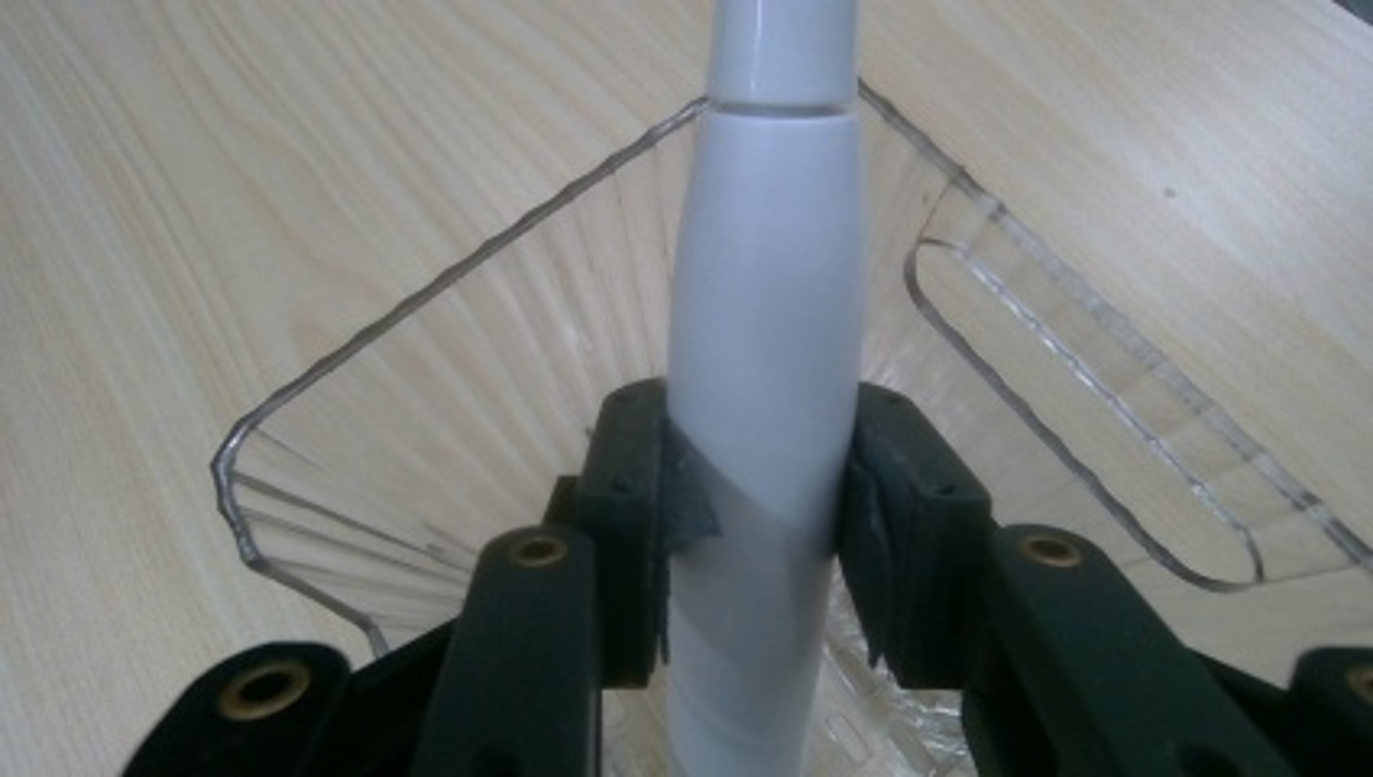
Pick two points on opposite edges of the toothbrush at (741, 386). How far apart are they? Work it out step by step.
True size ~ 2.4 cm
Edge pixels: (667, 382), (855, 393)
Apparent size = sqrt((855 - 667)**2 + (393 - 382)**2) = 188 px
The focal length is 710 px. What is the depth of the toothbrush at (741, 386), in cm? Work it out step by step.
Depth = focal length * true size / apparent size = 710 * 2.4 / 188 = 9.1 cm
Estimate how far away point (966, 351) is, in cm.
20.0
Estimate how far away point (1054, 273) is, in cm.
20.8
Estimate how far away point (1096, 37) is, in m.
0.24
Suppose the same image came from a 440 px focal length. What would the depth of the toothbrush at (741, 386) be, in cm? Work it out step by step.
Depth = focal length * true size / apparent size = 440 * 2.4 / 188 = 5.6 cm
